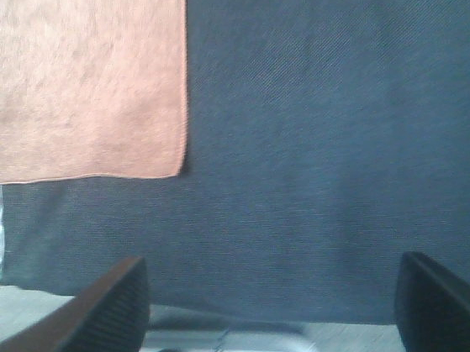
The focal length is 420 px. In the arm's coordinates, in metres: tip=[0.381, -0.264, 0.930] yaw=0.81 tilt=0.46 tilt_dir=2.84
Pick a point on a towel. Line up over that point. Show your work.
Towel: pixel (94, 59)
Spot straight below the gripper: (317, 232)
Offset right in the image ≈ -0.185 m
Offset up in the image ≈ 0.138 m
Image right, in the arm's axes = (cos(yaw), sin(yaw)) = (cos(0.81), sin(0.81)) = (0.689, 0.724)
Image up, in the arm's axes = (-sin(yaw), cos(yaw)) = (-0.724, 0.689)
Move = offset right × image right + offset up × image up = -0.185 × (0.689, 0.724) + 0.138 × (-0.724, 0.689) = (-0.227, -0.039) m
Target = tip + move = (0.381, -0.264) + (-0.227, -0.039) = (0.154, -0.303) m
Length of the move = √((-0.227)² + (-0.039)²) = 0.230 m
Lined up already (within 0.02 m)? 0.230 ≥ 0.02, so no
